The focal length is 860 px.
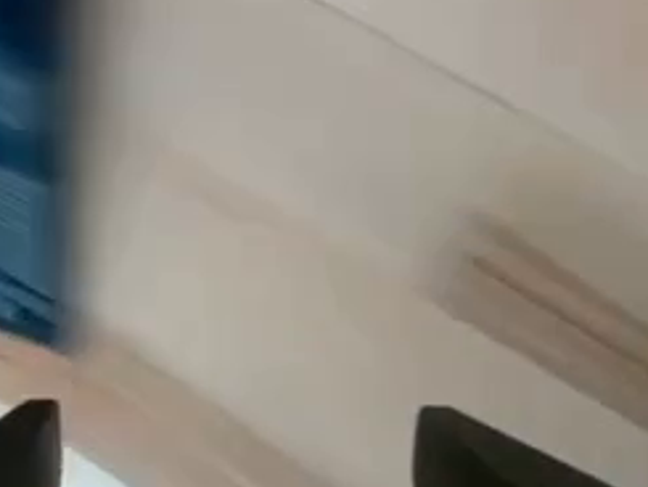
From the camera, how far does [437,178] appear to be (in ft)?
0.62

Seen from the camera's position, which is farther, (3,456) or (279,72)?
(279,72)

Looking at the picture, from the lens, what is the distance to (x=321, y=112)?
18.9 centimetres

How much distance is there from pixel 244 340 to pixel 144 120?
0.06 meters

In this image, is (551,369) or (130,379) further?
(130,379)

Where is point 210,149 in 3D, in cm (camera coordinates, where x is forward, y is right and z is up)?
(19.5, -2.6, 2.1)

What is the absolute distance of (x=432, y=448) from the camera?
0.332 feet

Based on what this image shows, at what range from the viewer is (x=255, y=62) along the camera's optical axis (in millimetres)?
188

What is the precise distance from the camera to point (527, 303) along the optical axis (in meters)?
0.19

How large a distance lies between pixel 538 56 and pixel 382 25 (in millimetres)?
30

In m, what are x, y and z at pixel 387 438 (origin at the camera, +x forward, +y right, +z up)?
(0.208, 0.014, -0.046)

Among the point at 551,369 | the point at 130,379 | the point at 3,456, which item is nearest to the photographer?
the point at 3,456

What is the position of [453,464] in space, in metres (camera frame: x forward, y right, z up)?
(0.094, 0.013, -0.023)

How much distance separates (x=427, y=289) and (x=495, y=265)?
0.049 feet

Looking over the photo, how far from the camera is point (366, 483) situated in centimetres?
21.3

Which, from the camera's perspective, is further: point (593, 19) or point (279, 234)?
point (279, 234)

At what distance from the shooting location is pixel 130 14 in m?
0.19

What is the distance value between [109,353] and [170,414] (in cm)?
2.2

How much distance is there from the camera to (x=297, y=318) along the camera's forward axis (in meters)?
0.20

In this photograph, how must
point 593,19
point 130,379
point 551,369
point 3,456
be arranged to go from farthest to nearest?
point 130,379 > point 551,369 > point 593,19 > point 3,456

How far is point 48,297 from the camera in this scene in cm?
20.7

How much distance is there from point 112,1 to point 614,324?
0.13 m

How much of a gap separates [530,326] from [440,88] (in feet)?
0.18
